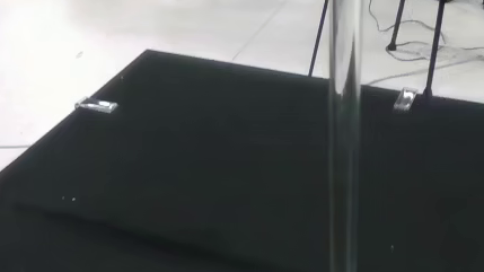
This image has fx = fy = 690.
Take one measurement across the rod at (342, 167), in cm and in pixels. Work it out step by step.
Real size: about 2.8 cm
Endpoints: (330, 167), (358, 167)
Apparent size = 358 - 330 = 28 px
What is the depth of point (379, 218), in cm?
61.9
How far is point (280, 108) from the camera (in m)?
0.77
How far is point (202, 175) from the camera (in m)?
0.68
